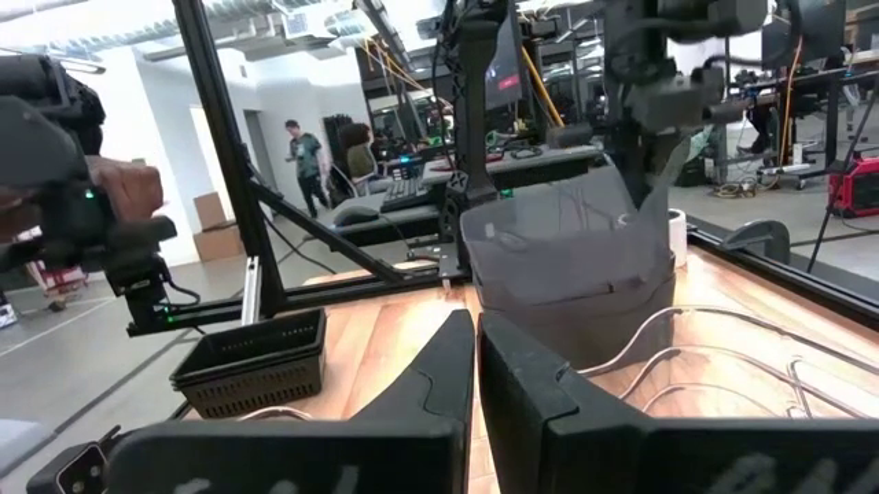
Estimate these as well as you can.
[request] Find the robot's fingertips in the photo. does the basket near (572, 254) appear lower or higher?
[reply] higher
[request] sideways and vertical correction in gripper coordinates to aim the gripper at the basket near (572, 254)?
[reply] right by 4.5 inches, down by 3.9 inches
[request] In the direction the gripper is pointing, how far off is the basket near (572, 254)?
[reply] 11.8 inches
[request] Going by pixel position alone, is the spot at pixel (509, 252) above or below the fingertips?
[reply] above
